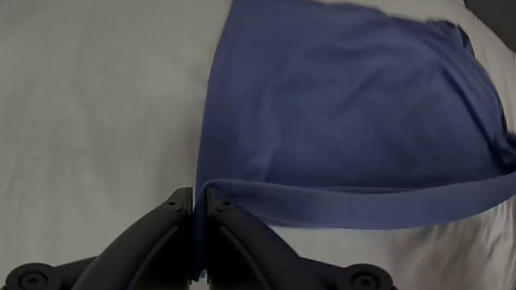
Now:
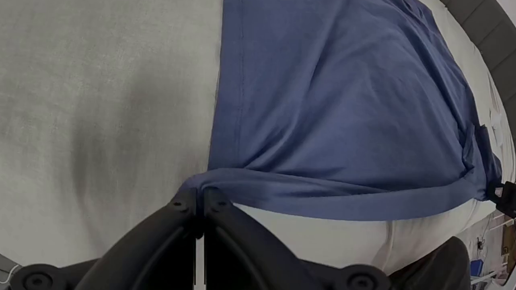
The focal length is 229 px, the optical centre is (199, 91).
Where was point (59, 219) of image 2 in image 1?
out of view
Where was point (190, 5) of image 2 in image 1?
hidden
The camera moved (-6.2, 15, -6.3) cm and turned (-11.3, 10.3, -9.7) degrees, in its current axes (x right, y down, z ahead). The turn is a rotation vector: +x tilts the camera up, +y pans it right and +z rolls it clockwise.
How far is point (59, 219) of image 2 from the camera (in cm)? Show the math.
In image 1: out of view, so can't triangulate
Depth by eye ≈ 12.5 cm
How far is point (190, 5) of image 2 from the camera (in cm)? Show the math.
In image 1: hidden, so can't triangulate
Depth by eye ≈ 22.2 cm
